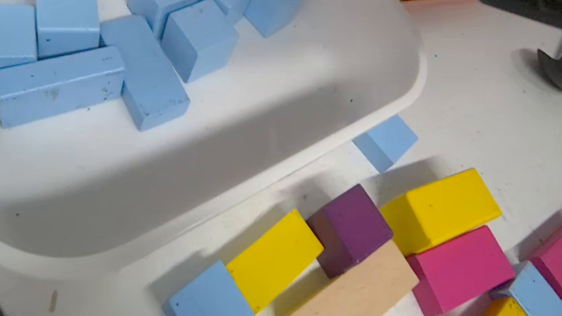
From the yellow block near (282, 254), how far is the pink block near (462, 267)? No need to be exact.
11 cm
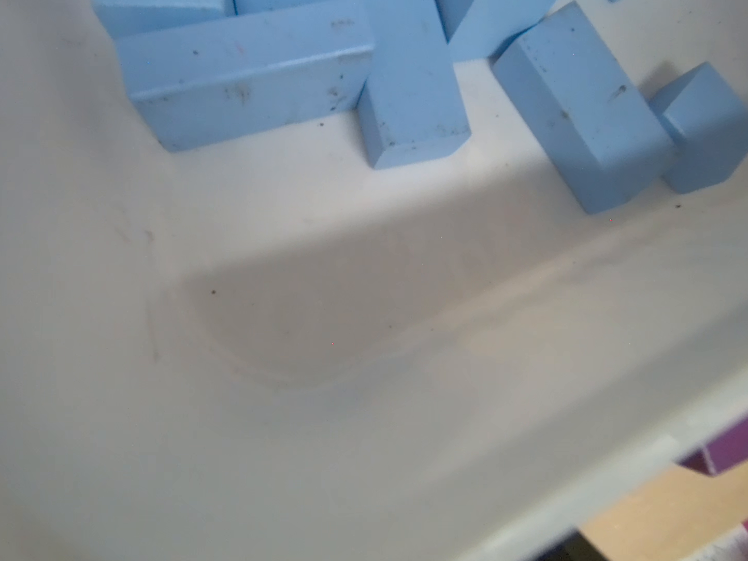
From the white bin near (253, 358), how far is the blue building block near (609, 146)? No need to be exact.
13 cm
